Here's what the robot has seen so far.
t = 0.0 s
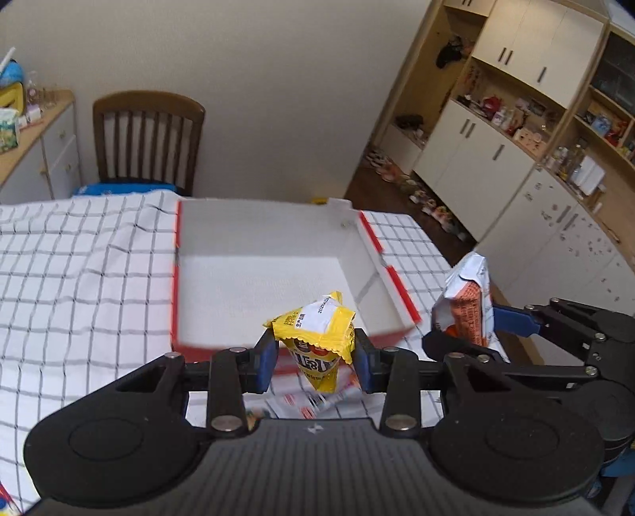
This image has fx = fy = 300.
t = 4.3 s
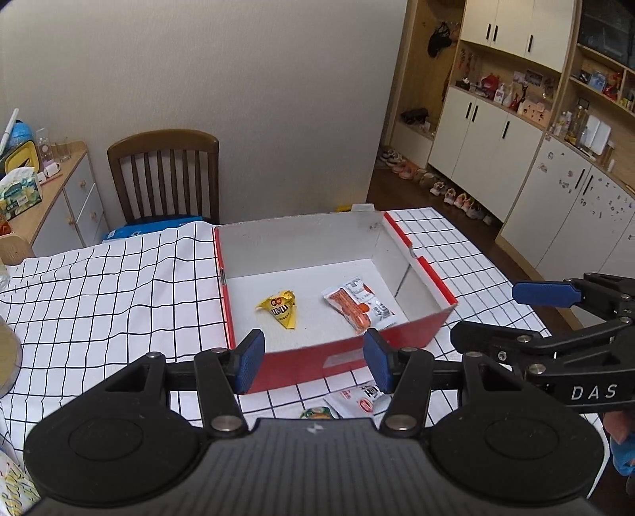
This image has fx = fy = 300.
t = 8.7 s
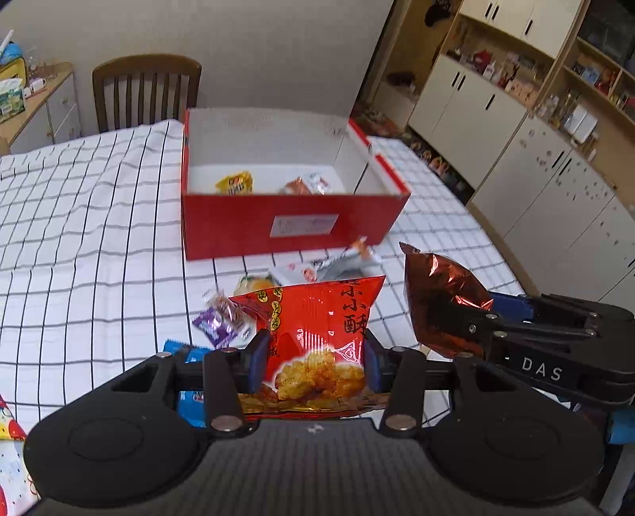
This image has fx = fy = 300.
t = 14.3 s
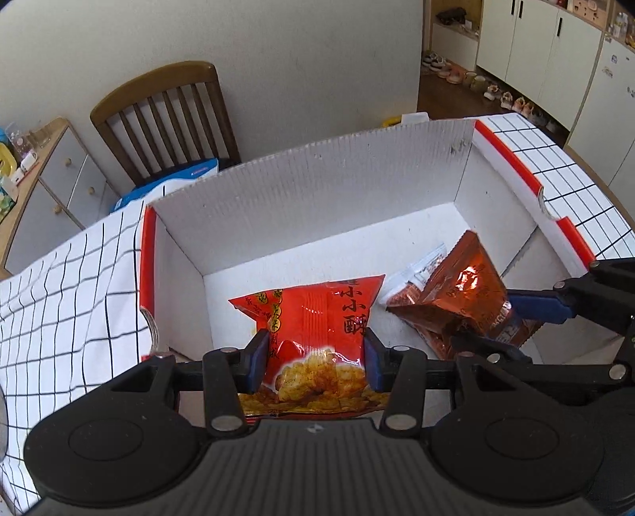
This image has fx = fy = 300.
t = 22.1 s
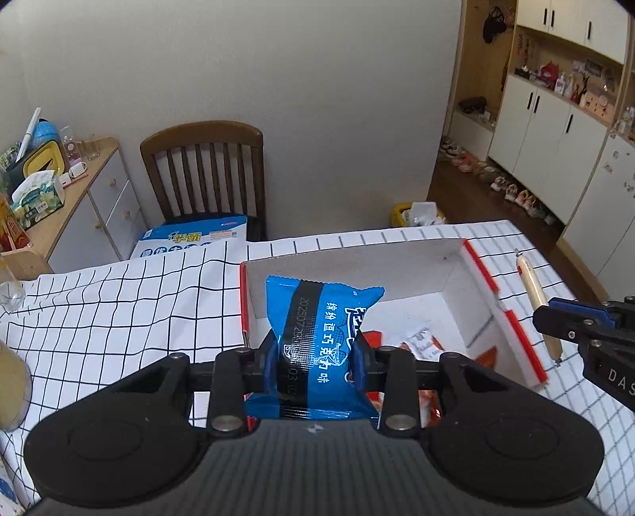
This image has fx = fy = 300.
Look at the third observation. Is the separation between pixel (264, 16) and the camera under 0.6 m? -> No
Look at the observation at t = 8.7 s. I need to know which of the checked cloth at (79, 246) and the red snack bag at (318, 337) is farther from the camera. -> The checked cloth
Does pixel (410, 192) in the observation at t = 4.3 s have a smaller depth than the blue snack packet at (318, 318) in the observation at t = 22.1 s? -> No
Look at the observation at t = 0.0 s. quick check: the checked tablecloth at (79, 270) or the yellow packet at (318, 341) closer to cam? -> The yellow packet
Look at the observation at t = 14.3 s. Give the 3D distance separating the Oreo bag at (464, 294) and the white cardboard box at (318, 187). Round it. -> About 0.14 m
